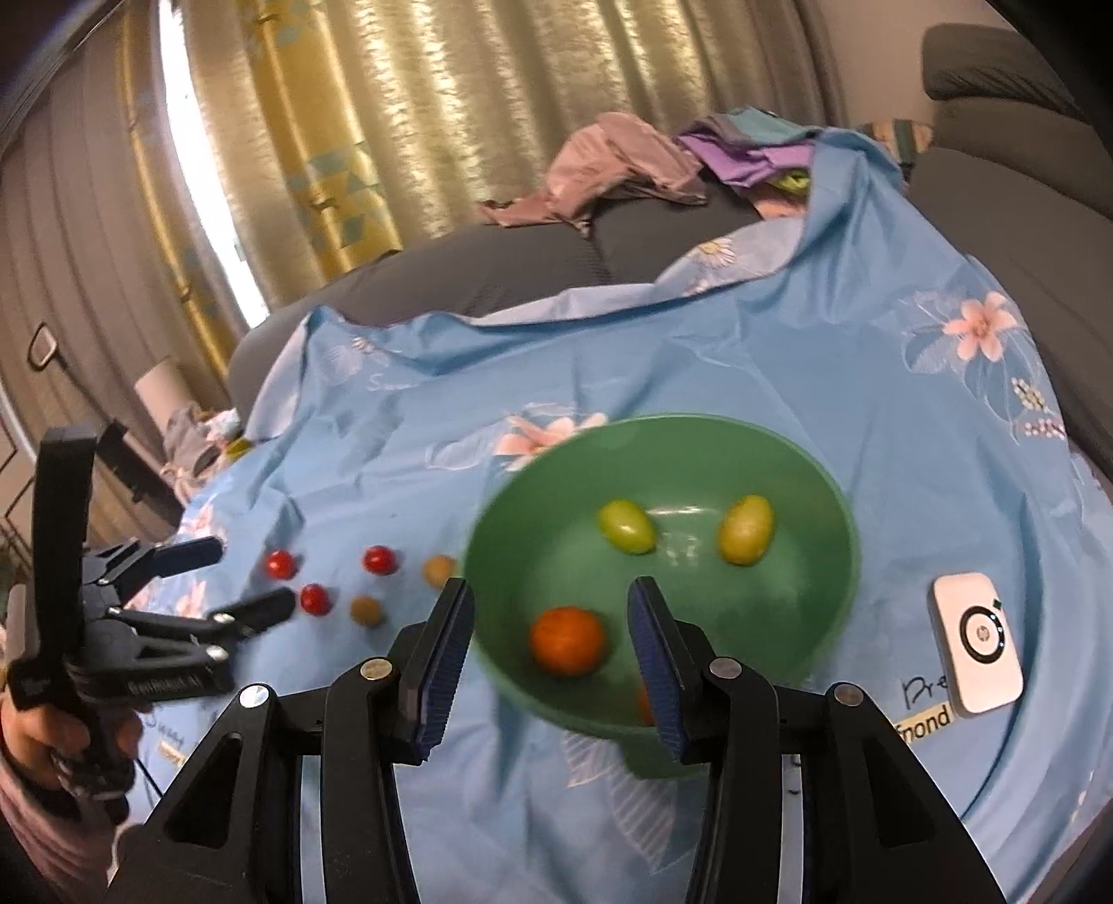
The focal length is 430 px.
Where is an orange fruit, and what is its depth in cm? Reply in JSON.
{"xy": [567, 640], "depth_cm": 21.6}
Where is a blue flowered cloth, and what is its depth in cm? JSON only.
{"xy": [801, 348], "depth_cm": 44.5}
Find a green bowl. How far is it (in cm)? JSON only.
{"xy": [658, 550], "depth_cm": 28.4}
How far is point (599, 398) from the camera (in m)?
0.449
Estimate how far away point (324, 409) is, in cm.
61.3
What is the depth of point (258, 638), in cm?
31.3
